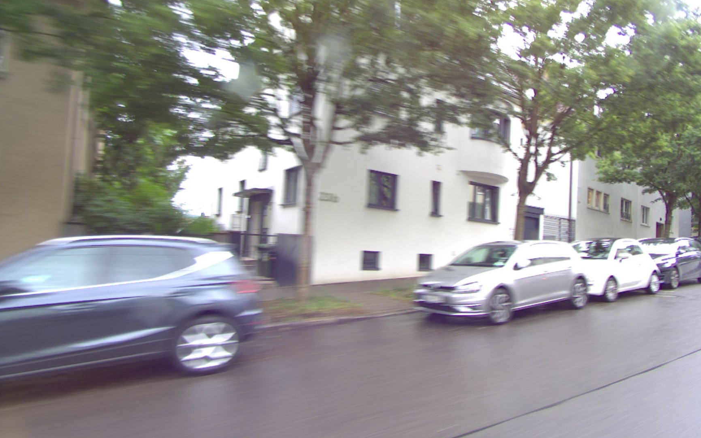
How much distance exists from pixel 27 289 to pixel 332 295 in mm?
6265

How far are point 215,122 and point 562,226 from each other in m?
19.1

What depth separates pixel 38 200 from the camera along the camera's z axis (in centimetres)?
911

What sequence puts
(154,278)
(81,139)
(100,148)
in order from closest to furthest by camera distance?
(154,278)
(81,139)
(100,148)

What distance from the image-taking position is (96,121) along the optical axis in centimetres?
1598

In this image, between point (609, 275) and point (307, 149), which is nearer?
point (307, 149)

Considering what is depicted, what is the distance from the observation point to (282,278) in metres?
11.6

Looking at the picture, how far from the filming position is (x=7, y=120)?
889 cm

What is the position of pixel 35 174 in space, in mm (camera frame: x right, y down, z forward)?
(-7000, -953, 9088)

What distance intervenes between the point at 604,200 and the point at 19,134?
88.3ft

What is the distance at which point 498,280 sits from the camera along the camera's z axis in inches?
277

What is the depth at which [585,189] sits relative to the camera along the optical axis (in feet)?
74.9

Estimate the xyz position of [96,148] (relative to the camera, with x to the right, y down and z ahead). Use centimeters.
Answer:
(-1099, -292, 1768)

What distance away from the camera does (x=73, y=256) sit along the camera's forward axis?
415 cm

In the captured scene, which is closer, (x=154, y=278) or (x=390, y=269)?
(x=154, y=278)

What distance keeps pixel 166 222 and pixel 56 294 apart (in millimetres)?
7214

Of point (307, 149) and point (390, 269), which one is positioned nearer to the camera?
point (307, 149)

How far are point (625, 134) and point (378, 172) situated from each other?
829 centimetres

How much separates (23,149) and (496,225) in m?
15.4

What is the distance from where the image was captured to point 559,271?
26.4 ft

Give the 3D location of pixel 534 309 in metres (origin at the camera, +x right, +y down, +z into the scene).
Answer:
(3.79, 1.79, 8.15)

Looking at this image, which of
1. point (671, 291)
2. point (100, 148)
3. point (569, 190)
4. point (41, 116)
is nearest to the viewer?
point (41, 116)

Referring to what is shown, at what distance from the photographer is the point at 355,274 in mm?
12852
